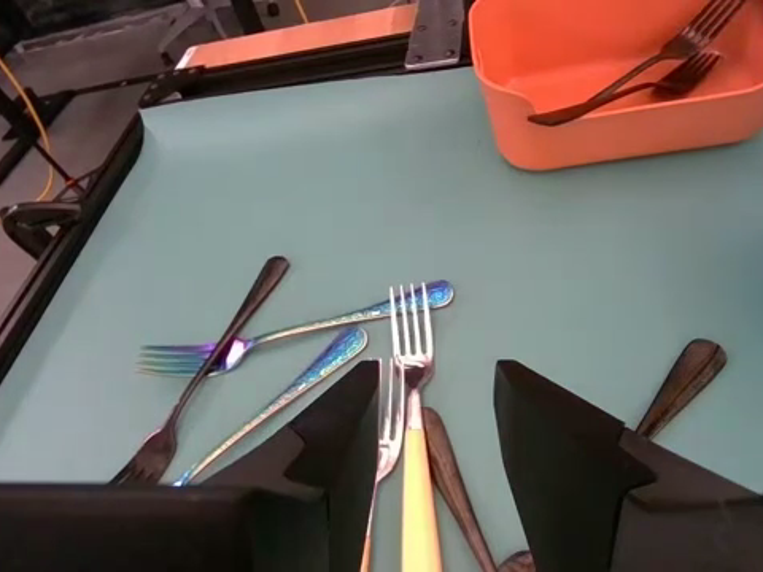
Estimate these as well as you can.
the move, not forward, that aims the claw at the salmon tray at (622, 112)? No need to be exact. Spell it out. right: thirteen centimetres and up: five centimetres
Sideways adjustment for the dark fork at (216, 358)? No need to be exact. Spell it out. left: twelve centimetres
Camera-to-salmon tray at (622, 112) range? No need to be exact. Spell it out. thirty-two centimetres
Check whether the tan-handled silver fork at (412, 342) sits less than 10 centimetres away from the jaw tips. no
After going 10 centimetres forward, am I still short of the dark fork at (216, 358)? yes
